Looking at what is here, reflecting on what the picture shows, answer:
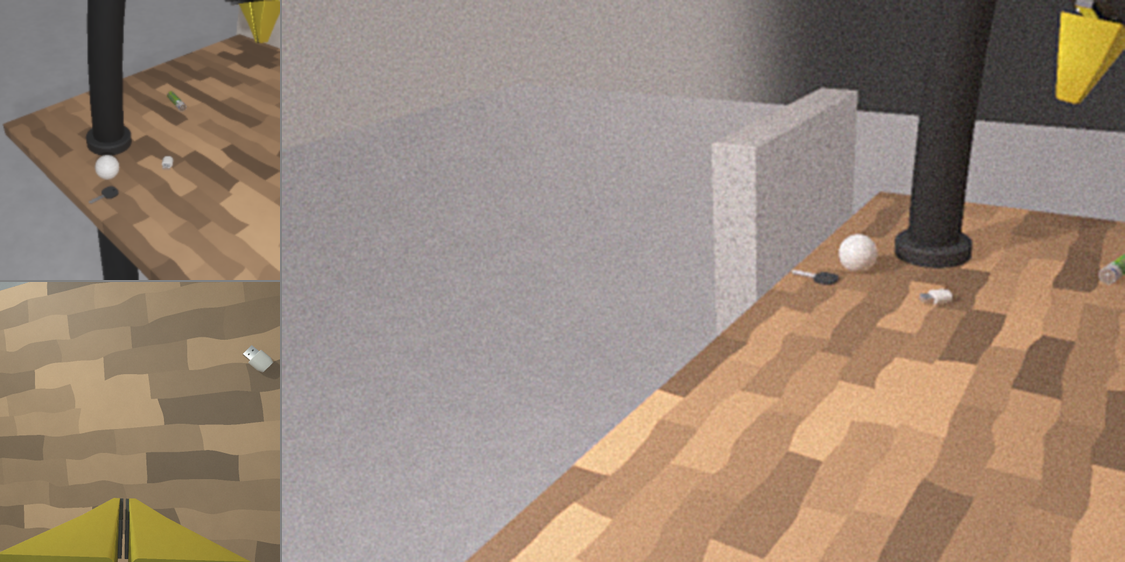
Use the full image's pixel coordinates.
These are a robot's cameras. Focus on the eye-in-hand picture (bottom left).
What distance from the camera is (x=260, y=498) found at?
322 mm

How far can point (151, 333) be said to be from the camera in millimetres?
360

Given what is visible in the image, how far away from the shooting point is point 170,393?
0.352 meters

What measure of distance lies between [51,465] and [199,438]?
0.220m

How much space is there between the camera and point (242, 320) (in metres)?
0.330

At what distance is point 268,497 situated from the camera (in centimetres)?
32.0

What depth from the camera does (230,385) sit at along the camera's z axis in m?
0.333

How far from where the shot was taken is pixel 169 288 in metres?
0.354

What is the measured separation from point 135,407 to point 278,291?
0.707 ft

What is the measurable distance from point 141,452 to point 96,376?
12.4 cm

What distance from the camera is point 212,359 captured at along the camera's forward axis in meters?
0.338

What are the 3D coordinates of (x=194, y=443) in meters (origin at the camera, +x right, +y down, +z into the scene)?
(0.067, 0.027, 0.343)

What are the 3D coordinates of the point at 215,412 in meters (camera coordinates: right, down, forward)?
(0.092, -0.012, 0.337)

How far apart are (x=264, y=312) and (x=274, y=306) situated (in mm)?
12

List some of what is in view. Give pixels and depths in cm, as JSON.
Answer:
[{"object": "plug", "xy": [257, 359], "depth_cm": 31.4}]
